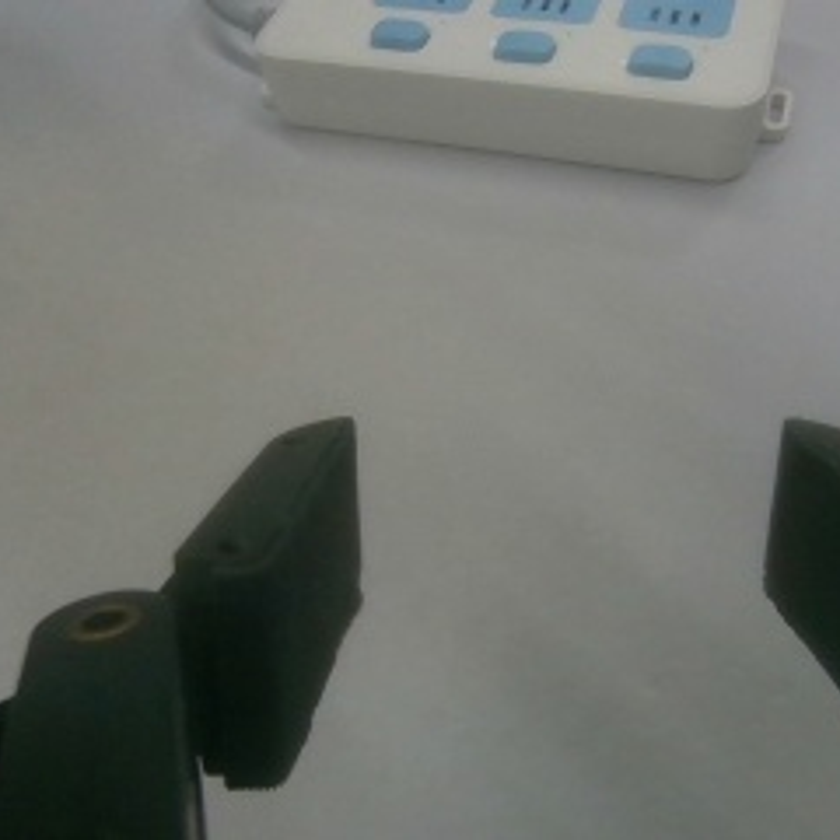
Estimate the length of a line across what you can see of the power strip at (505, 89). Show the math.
Real size ≈ 16.5 cm
Endpoints: (267, 89), (778, 89)
Size in the image = 778 - 267 = 511 px
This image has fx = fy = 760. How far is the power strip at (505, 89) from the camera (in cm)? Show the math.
Depth = focal length × real size / size in the image = 760 × 16.5 / 511 = 24.5 cm
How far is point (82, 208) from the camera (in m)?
0.257
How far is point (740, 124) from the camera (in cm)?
22.0
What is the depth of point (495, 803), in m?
0.153
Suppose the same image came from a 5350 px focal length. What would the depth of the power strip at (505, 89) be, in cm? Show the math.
Depth = focal length × real size / size in the image = 5350 × 16.5 / 511 = 172.7 cm
